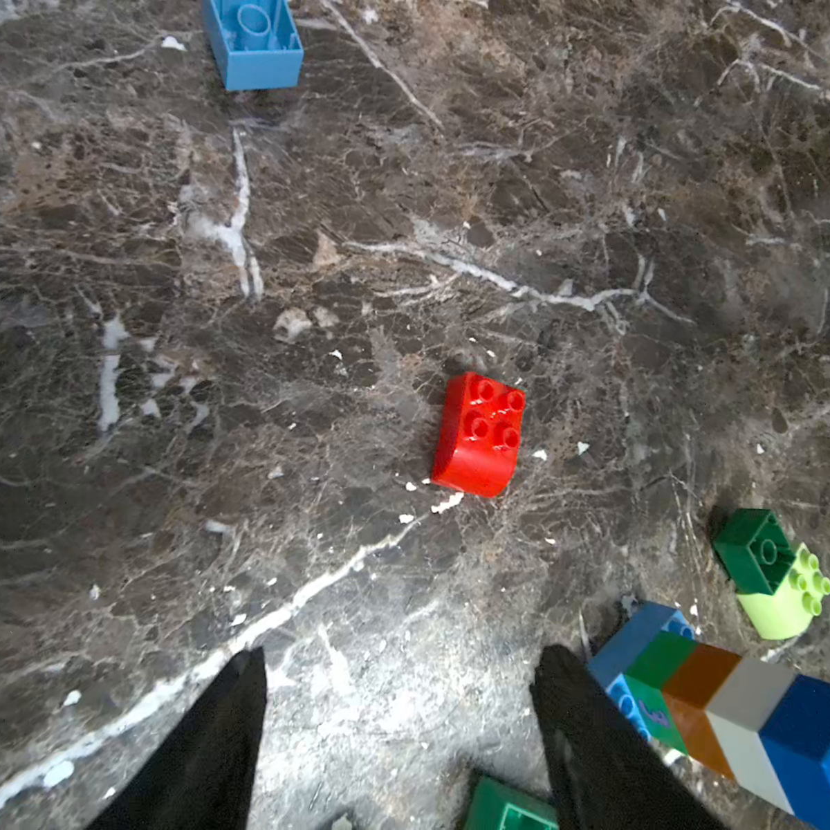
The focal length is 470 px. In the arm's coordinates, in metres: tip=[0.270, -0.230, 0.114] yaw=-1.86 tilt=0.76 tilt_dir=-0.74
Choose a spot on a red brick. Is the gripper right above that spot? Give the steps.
Red brick: pixel (478, 434)
Going straight down, the gripper lands at: (298, 587)
Offset right in the picture ≈ 0.071 m
Offset up in the picture ≈ 0.059 m
Picture right, in the arm's axes = (cos(yaw), sin(yaw)) = (cos(-1.86), sin(-1.86)) = (-0.285, -0.958)
Picture up, in the arm's axes = (-sin(yaw), cos(yaw)) = (0.958, -0.285)
Move = offset right · picture right + offset up · picture up = 0.071 · (-0.285, -0.958) + 0.059 · (0.958, -0.285) = (0.036, -0.085) m
New position = tip + move = (0.270, -0.230) + (0.036, -0.085) = (0.306, -0.315) m
Distance to move = √(0.036² + (-0.085)²) = 0.092 m
Lined up (within 0.02 m)? 0.092 ≥ 0.02, so no
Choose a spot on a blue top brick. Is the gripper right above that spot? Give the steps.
Blue top brick: pixel (822, 727)
Going straight down, the gripper lands at: (298, 587)
Offset right in the picture ≈ 0.157 m
Offset up in the picture ≈ -0.038 m
Picture right, in the arm's axes = (cos(yaw), sin(yaw)) = (cos(-1.86), sin(-1.86)) = (-0.285, -0.958)
Picture up, in the arm's axes = (-sin(yaw), cos(yaw)) = (0.958, -0.285)
Move = offset right · picture right + offset up · picture up = 0.157 · (-0.285, -0.958) + (-0.038) · (0.958, -0.285) = (-0.081, -0.140) m
New position = tip + move = (0.270, -0.230) + (-0.081, -0.140) = (0.189, -0.370) m
Distance to move = √((-0.081)² + (-0.140)²) = 0.162 m
Lined up (within 0.02 m)? 0.162 ≥ 0.02, so no
